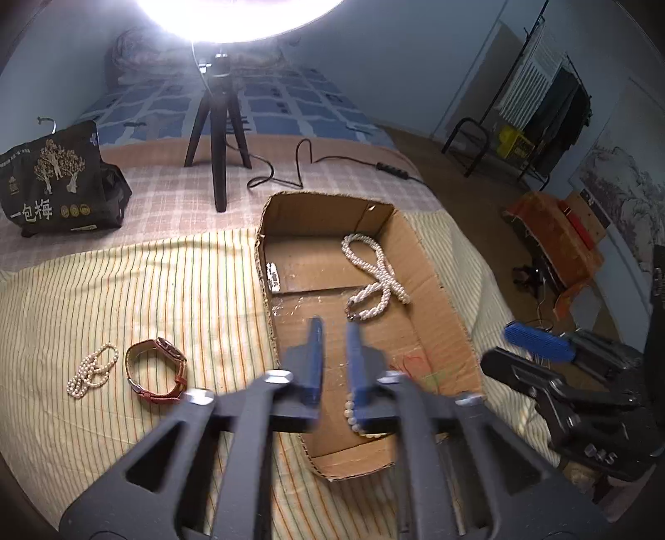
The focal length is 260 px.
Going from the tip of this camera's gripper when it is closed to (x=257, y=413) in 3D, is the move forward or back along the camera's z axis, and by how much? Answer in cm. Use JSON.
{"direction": "back", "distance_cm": 7.3}

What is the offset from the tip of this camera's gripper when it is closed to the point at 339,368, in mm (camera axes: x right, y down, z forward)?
(6, 65, 95)

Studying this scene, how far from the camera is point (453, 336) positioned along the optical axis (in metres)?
0.233

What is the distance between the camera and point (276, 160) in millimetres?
412

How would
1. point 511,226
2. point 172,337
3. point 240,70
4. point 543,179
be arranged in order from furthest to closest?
point 543,179 → point 511,226 → point 240,70 → point 172,337

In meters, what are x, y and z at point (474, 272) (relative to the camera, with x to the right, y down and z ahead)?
(0.234, 0.017, 0.380)

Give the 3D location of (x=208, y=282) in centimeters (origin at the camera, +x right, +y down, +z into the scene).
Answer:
(-12.7, 2.1, 24.2)

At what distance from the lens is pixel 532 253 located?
1.262 meters

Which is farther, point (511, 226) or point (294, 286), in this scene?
point (511, 226)

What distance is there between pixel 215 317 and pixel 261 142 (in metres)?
0.356

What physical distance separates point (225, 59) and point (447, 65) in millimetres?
1926

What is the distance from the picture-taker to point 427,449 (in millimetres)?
47

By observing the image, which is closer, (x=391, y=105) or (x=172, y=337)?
(x=172, y=337)

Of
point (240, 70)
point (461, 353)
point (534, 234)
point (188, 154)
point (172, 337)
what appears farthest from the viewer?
point (534, 234)

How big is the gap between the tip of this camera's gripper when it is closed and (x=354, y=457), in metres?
0.129

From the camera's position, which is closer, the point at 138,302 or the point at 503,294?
the point at 138,302

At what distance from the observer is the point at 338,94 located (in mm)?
900

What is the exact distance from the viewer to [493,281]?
0.385 m

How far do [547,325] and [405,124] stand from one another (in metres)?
1.709

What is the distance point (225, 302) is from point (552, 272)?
1.701 metres

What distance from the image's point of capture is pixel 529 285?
3.355 ft

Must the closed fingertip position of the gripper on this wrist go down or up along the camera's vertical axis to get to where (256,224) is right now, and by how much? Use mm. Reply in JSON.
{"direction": "up", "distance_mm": 82}

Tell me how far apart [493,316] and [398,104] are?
179.6 centimetres

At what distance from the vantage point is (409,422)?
57mm

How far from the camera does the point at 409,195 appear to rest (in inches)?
18.41

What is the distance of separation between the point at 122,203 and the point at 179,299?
0.565 ft

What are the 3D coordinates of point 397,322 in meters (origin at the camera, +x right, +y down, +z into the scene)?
(0.073, 0.069, 0.279)
